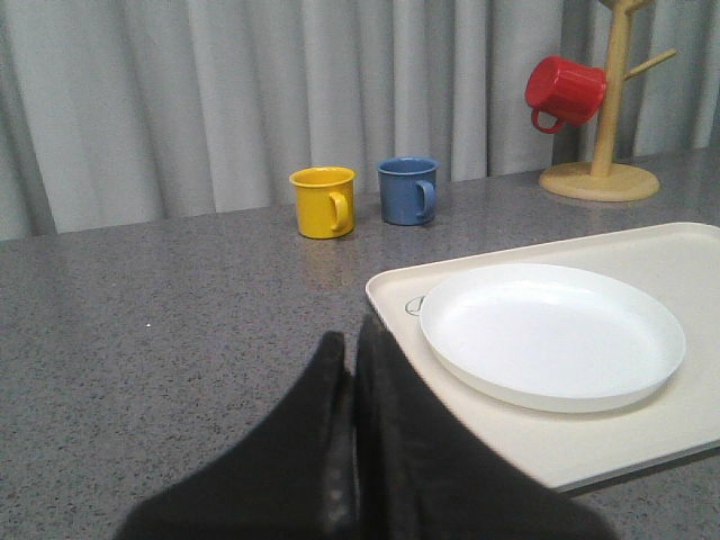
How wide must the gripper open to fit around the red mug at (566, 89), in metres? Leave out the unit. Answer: 0.093
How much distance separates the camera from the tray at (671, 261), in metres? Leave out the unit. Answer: 0.534
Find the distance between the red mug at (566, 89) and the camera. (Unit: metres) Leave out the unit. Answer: 0.671
